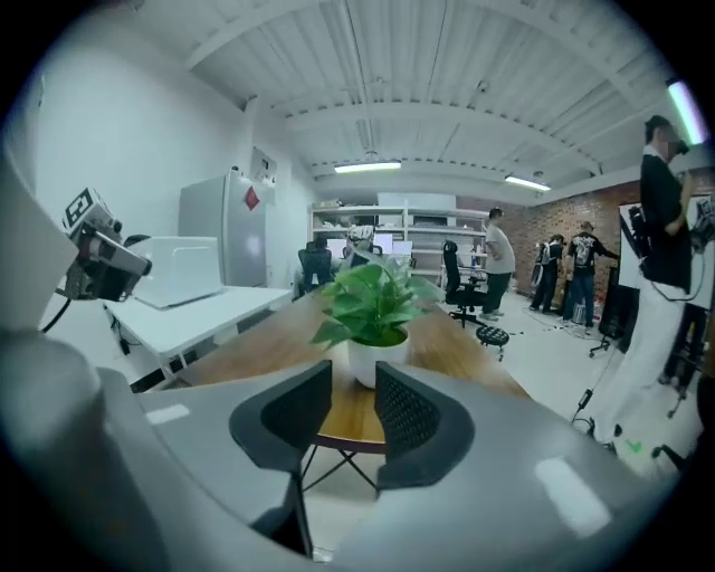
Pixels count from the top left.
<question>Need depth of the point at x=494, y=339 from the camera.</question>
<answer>~1.29 m</answer>
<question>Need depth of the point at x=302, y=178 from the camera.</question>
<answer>~2.98 m</answer>
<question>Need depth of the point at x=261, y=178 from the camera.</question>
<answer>~1.66 m</answer>
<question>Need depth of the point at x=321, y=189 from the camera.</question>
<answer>~3.62 m</answer>
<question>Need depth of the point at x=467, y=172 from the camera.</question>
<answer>~2.80 m</answer>
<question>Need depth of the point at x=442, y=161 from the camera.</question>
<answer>~2.79 m</answer>
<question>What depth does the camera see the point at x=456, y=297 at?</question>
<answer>~2.01 m</answer>
